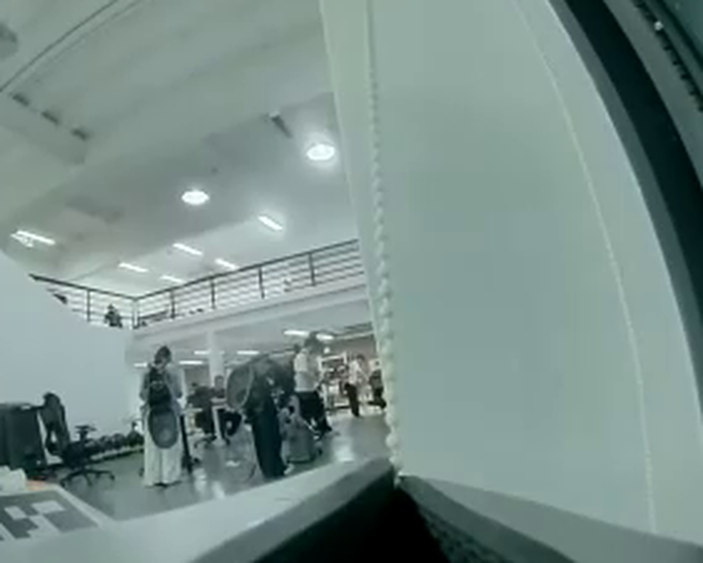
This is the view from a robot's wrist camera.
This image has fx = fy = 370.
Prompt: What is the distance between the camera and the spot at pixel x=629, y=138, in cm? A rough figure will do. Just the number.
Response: 25

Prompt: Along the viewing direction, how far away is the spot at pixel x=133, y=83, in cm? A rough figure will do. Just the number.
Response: 172

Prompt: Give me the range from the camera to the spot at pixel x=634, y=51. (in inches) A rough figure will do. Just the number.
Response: 9

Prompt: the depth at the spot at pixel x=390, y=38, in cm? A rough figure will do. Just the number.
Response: 34

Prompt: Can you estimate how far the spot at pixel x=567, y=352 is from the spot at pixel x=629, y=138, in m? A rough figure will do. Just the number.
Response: 0.18

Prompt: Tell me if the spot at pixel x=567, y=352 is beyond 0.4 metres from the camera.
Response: No.

